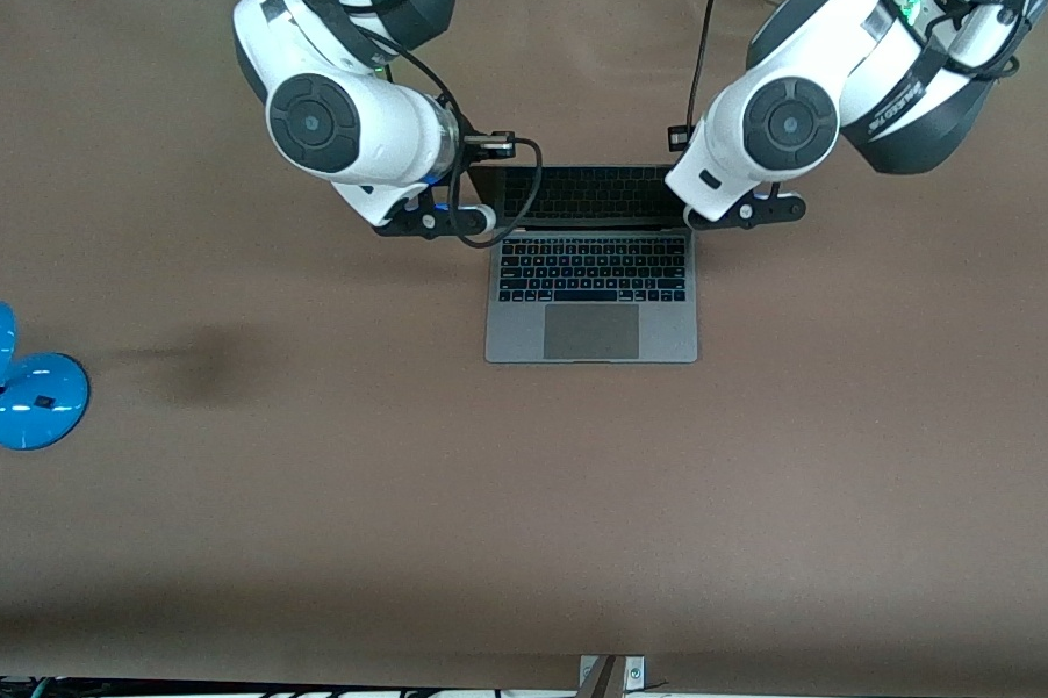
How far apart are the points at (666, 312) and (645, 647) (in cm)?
45.3
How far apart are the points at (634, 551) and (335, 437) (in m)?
0.44
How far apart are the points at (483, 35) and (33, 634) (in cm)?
107.2
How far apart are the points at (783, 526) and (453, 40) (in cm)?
93.5
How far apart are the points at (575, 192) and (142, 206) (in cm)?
67.1
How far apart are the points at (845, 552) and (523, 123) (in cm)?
80.5
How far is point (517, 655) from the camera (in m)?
0.97
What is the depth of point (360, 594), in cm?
99.0
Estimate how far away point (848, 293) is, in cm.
112.9
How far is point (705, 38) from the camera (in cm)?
124.6
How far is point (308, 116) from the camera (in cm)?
54.3
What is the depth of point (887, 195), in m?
1.18
